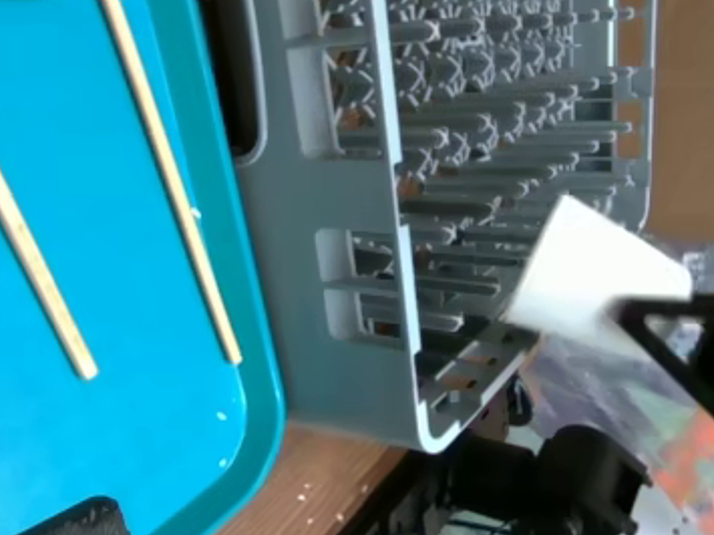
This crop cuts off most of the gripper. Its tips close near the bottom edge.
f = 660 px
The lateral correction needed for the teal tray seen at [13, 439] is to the left.
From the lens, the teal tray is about 10.1 inches away.
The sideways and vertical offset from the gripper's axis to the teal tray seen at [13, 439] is 6.7 inches left and 3.6 inches down.
